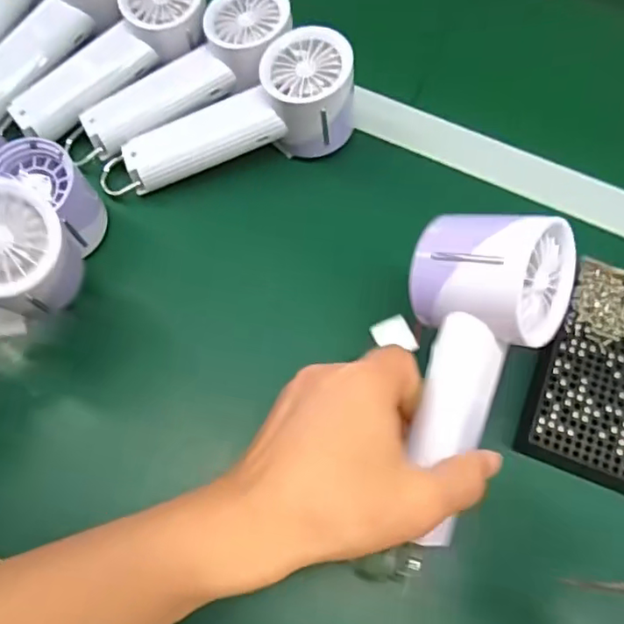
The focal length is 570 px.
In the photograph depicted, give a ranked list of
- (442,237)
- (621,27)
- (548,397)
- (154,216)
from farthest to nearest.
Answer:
(621,27) > (154,216) > (548,397) > (442,237)

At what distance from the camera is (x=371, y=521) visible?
0.781 feet

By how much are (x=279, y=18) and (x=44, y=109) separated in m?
0.19

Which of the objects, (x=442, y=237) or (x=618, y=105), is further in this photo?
(x=618, y=105)

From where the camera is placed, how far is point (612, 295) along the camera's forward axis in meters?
0.40

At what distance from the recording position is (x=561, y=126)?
0.58 metres

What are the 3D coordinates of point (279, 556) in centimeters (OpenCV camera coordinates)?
(-1.4, 10.3, 23.2)

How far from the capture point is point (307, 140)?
0.43 meters

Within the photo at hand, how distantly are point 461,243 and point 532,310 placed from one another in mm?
48

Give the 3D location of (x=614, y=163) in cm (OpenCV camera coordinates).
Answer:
(27.1, -13.1, 55.5)

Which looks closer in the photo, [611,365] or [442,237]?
[442,237]

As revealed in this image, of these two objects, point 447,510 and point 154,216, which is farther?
point 154,216

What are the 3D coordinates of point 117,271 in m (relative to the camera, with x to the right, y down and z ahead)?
(-0.151, -0.031, 0.433)

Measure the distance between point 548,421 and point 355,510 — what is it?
18.1cm

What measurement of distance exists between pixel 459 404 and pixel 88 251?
0.888 ft

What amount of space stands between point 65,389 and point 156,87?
24.5 cm

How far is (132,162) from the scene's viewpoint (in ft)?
1.35

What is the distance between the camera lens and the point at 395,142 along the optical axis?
46.1 cm

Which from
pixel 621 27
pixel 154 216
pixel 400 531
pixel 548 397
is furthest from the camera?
pixel 621 27

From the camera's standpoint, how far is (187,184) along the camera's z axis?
0.44 meters

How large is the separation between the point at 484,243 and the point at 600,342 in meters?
0.15

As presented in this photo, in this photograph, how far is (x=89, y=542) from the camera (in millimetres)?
253

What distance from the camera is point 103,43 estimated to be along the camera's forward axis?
1.457 ft
